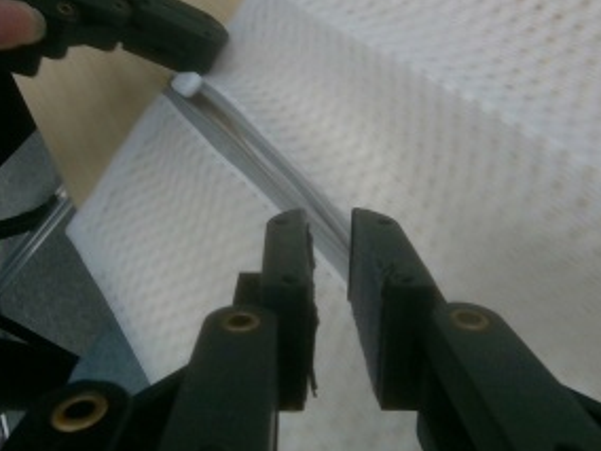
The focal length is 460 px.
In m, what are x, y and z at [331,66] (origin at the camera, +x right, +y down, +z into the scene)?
(0.012, -0.062, 0.180)

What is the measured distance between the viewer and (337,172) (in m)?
0.167

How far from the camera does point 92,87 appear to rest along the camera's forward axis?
0.252 m

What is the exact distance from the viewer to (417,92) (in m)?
0.160

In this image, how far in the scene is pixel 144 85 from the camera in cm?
23.1

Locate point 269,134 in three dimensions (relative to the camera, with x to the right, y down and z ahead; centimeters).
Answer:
(-1.3, -3.7, 18.6)

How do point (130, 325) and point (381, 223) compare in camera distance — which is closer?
point (381, 223)

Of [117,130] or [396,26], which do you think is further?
[117,130]

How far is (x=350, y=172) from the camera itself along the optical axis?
0.539 ft

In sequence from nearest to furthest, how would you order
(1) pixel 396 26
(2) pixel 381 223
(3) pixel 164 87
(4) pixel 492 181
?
1. (2) pixel 381 223
2. (4) pixel 492 181
3. (1) pixel 396 26
4. (3) pixel 164 87

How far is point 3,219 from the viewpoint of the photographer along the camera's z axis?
120.5 cm

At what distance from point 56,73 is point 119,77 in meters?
0.063

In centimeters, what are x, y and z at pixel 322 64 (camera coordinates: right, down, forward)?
(0.9, -6.4, 18.2)

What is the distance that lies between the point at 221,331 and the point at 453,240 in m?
0.099

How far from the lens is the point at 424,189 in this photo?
0.150 meters

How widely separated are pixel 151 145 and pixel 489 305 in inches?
6.10

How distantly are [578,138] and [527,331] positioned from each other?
5.7 cm

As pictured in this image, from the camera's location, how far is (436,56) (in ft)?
0.526

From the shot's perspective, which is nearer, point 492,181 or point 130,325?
point 492,181

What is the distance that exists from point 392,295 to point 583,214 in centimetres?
8.8

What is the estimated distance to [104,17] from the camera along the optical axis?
0.539 ft

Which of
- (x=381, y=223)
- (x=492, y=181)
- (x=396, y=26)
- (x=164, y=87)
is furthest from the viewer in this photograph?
(x=164, y=87)

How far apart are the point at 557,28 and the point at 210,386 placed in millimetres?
152
